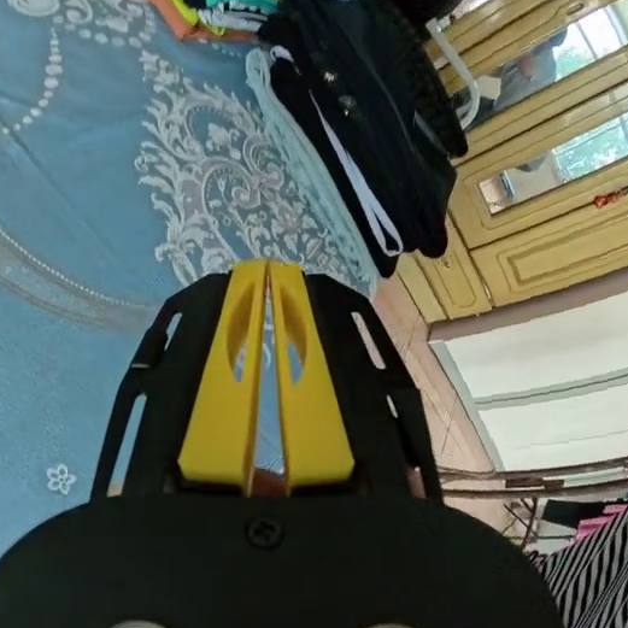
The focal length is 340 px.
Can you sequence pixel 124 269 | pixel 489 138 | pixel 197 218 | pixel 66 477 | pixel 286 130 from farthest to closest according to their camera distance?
pixel 489 138
pixel 286 130
pixel 197 218
pixel 124 269
pixel 66 477

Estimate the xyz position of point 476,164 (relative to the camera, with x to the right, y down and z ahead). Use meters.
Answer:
(0.816, -0.697, 1.462)

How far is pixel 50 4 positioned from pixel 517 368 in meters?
2.610

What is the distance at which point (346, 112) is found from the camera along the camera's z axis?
45.3cm

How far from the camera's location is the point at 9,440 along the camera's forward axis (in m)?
0.215

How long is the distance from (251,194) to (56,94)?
32.0 centimetres

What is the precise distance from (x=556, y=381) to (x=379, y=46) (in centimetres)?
226.0

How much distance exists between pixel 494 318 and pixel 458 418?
2.929 feet

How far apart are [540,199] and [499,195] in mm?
216

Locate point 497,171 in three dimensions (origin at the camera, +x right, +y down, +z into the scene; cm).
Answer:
(92.3, -66.3, 145.5)

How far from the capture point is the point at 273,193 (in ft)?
1.719

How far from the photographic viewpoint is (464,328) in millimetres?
2081

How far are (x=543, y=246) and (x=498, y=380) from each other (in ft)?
3.266

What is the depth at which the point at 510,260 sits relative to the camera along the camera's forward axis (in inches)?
67.84

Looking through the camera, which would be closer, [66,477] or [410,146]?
[66,477]

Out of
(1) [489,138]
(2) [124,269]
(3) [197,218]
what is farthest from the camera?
(1) [489,138]

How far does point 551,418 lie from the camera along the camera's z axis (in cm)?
216.0

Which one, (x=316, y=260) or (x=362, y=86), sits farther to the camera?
(x=316, y=260)

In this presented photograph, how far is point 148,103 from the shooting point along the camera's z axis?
0.385 meters

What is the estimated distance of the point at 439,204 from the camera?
0.530m

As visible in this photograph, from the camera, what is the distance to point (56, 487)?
235 mm

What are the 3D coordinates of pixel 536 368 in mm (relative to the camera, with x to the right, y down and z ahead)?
(1444, 375, 1952)

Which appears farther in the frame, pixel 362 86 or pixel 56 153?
pixel 362 86
